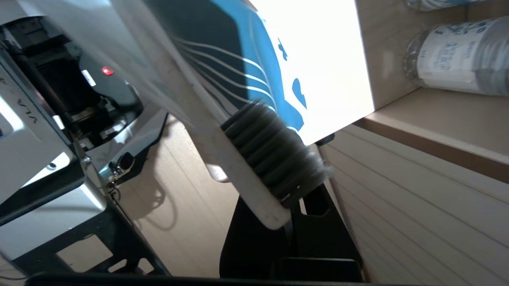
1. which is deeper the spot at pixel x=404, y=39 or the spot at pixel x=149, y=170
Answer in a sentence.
The spot at pixel x=149, y=170 is further.
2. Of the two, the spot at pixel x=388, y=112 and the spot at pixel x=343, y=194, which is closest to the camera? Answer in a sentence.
The spot at pixel x=388, y=112 is closest.
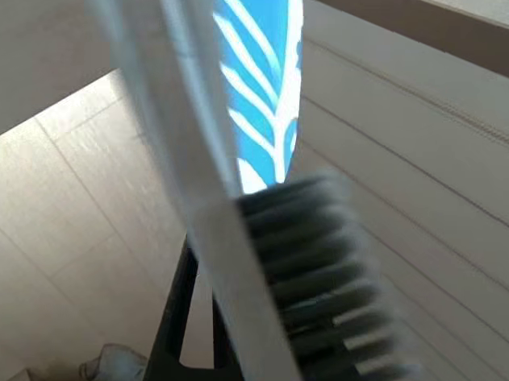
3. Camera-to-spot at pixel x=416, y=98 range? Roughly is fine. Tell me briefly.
Around 62cm.
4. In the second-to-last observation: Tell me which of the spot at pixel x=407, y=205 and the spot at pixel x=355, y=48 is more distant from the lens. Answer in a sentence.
The spot at pixel x=407, y=205 is further.
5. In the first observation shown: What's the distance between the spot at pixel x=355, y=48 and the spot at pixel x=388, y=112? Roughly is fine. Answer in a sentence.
That's roughly 9cm.
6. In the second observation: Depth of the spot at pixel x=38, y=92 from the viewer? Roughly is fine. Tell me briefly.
21cm, roughly.
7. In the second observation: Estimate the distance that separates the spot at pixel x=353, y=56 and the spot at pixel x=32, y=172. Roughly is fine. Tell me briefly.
About 66cm, straight-line.
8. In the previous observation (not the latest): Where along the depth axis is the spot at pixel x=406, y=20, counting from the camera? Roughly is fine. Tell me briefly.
Roughly 29cm from the viewpoint.
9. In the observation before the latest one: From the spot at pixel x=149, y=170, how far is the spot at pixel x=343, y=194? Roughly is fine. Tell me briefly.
88cm or so.
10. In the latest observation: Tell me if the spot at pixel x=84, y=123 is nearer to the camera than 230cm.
yes
